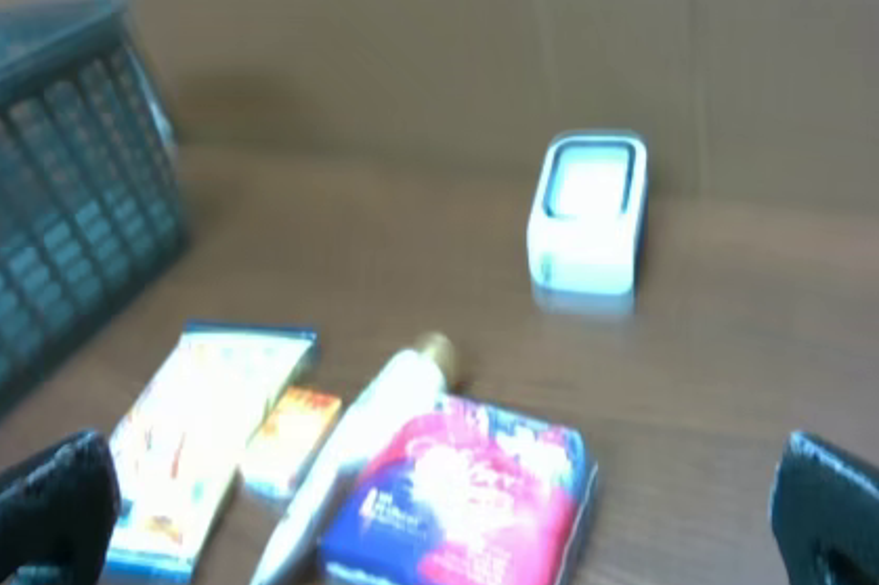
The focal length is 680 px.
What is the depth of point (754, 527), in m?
0.396
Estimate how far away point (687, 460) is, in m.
0.440
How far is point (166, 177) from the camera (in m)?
0.735
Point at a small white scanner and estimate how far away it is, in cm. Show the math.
Location: (588, 208)
Endpoints: (576, 294), (598, 130)
Apparent size = sqrt((598 - 576)^2 + (294 - 130)^2) = 165 px
Actual size: about 14.8 cm
Depth = focal length * actual size / apparent size = 680 * 14.8 / 165 = 61.0 cm
